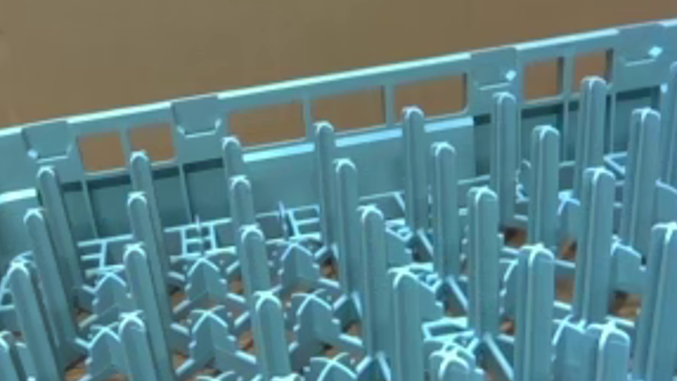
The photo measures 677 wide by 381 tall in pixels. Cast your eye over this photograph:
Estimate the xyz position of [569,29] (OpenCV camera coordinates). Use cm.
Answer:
(17.3, -12.4, 62.7)

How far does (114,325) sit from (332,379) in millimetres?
144

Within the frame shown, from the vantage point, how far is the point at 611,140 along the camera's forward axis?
510 millimetres

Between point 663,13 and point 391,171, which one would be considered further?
point 663,13

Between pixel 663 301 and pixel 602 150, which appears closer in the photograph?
pixel 663 301

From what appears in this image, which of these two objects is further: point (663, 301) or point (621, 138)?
point (621, 138)

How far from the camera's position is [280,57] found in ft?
1.942

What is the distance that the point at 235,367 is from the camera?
1.283 feet

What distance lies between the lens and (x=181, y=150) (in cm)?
47.1

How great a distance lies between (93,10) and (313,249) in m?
0.246

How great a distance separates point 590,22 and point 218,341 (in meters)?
0.400

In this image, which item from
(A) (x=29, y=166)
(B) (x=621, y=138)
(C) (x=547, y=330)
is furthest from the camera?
(B) (x=621, y=138)

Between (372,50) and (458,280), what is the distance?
228 mm

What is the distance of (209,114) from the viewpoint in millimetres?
467

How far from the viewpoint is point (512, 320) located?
1.347ft

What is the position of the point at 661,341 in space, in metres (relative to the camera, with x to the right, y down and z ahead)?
(0.129, 0.062, 0.337)

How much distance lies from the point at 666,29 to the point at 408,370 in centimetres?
29.5

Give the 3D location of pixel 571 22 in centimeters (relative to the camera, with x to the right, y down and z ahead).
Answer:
(17.5, -12.9, 62.5)

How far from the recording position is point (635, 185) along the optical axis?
18.02 inches

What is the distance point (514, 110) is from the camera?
490 millimetres

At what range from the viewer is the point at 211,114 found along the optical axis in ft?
1.533

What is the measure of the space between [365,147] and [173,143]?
0.120m

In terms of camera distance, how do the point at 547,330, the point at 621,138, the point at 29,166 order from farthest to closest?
the point at 621,138 → the point at 29,166 → the point at 547,330
